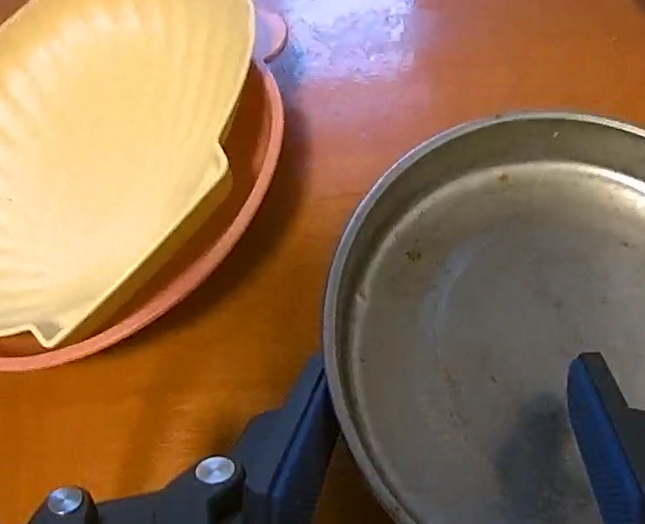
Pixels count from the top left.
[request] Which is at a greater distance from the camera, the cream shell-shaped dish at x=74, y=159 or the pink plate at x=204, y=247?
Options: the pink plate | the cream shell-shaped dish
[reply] the cream shell-shaped dish
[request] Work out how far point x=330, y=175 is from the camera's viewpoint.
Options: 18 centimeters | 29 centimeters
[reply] 18 centimeters
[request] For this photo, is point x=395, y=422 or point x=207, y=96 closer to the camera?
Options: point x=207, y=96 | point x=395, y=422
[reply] point x=395, y=422
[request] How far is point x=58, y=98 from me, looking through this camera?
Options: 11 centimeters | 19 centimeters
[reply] 19 centimeters
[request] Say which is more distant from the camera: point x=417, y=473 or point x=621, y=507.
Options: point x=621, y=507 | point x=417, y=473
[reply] point x=417, y=473
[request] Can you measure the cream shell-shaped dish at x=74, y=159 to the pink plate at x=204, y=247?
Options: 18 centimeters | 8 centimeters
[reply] 8 centimeters
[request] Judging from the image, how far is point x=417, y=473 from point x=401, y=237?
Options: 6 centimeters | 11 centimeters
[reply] 6 centimeters
